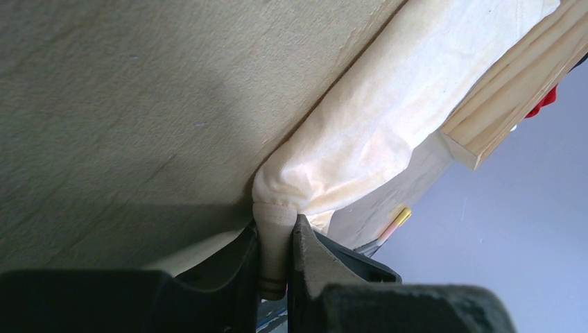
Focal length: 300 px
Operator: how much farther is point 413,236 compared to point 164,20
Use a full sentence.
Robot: Subtracting the depth of point 164,20 from that of point 413,236 gives 0.720 metres.
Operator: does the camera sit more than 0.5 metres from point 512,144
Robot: Yes
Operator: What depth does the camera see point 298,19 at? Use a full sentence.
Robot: Along the camera's viewing axis, point 298,19 is 0.082 metres out.
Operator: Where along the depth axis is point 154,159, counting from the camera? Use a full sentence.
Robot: The estimated depth of point 154,159 from the camera is 0.081 metres.
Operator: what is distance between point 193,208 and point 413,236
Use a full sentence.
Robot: Measured in 3D, the distance from point 193,208 to point 413,236 is 0.769 metres.
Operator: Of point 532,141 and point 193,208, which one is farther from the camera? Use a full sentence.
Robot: Between point 193,208 and point 532,141, the more distant from the lens is point 532,141.
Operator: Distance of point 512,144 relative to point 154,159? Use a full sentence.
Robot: The distance separating point 154,159 and point 512,144 is roughly 0.825 metres.
